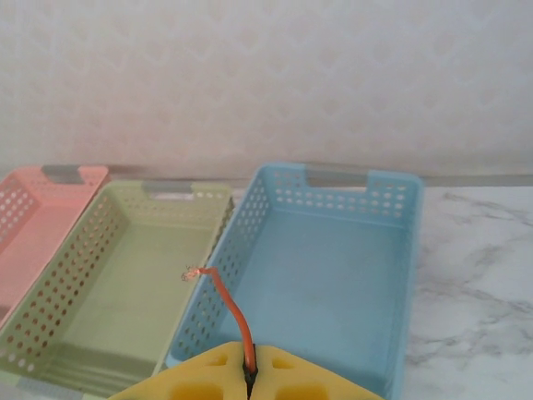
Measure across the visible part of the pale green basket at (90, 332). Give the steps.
True size: about 29.3 cm
Edge pixels: (58, 398), (155, 182)
Size in the image = sqrt((155 - 58)^2 + (398 - 182)^2) = 237 px
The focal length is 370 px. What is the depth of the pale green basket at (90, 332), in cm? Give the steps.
Distance from the camera = focal length * true size / size in the image = 370 * 29.3 / 237 = 45.7 cm
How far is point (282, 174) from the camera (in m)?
0.494
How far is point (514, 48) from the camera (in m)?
0.400
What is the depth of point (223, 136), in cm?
57.5
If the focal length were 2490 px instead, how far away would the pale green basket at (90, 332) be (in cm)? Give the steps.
Distance from the camera = focal length * true size / size in the image = 2490 * 29.3 / 237 = 307.8 cm
